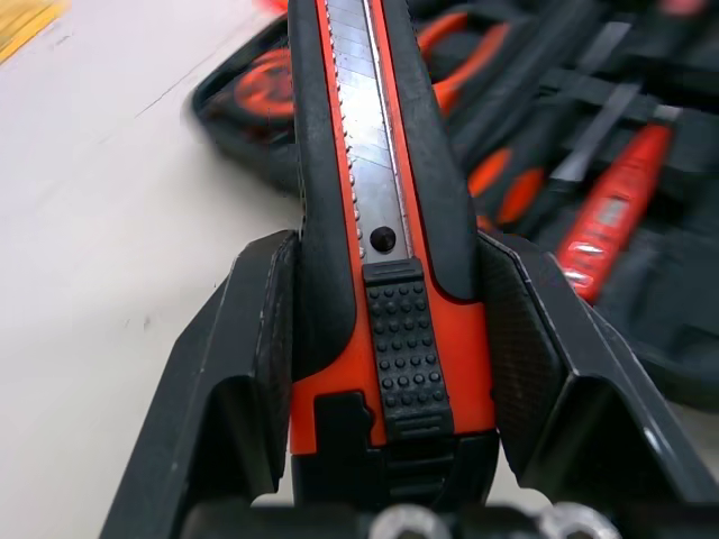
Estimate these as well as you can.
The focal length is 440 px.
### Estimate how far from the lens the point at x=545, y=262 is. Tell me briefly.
I'd say 6.8 cm.

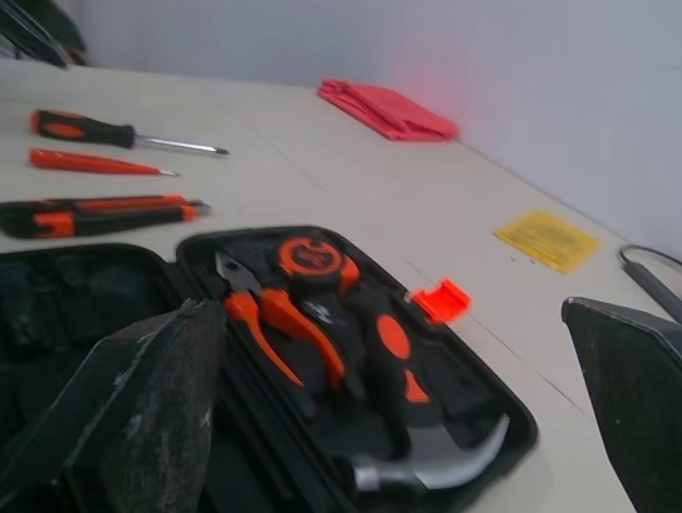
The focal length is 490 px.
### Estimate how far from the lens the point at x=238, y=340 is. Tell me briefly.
I'd say 28.2 cm.

